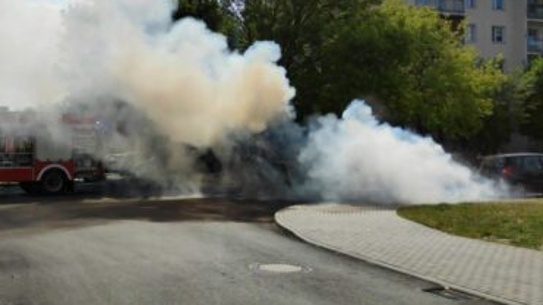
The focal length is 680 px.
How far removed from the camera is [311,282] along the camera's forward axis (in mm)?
8409

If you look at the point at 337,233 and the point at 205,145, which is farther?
the point at 205,145

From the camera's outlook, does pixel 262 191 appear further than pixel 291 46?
No

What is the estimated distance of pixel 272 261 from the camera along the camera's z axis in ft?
32.0

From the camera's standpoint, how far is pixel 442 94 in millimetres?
33461

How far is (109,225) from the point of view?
13.4 meters

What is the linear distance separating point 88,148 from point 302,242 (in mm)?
11916

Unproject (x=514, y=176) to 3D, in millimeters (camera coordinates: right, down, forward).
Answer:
(7457, 734, 21655)

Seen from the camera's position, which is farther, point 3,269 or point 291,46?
point 291,46

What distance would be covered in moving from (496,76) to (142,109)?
81.9ft

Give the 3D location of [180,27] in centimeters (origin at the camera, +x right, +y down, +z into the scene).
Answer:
(-295, -407, 2183)

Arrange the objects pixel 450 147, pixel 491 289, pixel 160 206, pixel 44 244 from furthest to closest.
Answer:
pixel 450 147 → pixel 160 206 → pixel 44 244 → pixel 491 289

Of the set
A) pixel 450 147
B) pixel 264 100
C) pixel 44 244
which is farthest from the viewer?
pixel 450 147

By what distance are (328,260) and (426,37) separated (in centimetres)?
2574

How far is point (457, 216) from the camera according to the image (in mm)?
15135

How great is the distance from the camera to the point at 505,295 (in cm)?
794

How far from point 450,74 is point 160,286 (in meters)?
28.8

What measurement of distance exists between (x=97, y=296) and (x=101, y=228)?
5816 mm

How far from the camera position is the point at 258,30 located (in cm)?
3018

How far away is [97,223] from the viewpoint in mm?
13623

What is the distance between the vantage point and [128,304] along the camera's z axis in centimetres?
698

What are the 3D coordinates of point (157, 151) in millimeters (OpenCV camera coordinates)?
(-3720, -22, 21935)

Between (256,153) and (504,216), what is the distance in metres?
8.81
